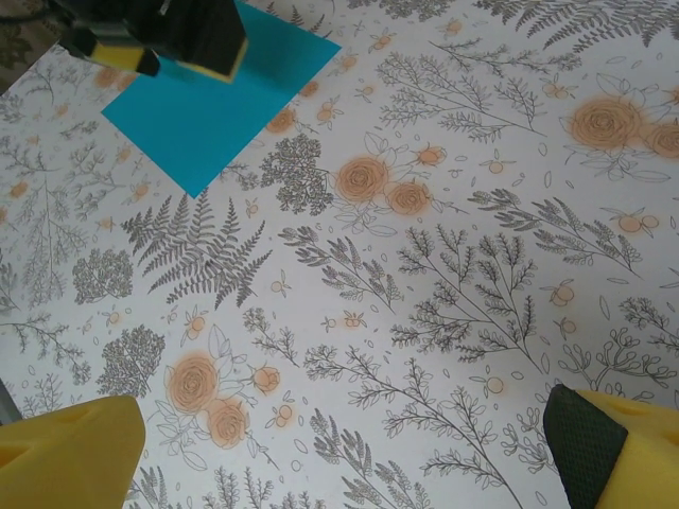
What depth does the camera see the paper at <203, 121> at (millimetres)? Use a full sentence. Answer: Measured from the camera, the paper at <203, 121> is 399 millimetres away.
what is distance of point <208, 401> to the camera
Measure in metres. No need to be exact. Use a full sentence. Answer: Along the camera's viewing axis, point <208, 401> is 0.29 metres out.
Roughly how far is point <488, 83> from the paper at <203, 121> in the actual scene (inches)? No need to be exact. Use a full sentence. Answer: The actual distance between point <488, 83> and the paper at <203, 121> is close to 10 inches.
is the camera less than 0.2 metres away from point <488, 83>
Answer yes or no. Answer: No
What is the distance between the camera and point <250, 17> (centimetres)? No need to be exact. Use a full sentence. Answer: From the viewpoint of this photo, point <250, 17> is 44 centimetres away.
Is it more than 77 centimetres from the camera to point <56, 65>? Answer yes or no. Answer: No
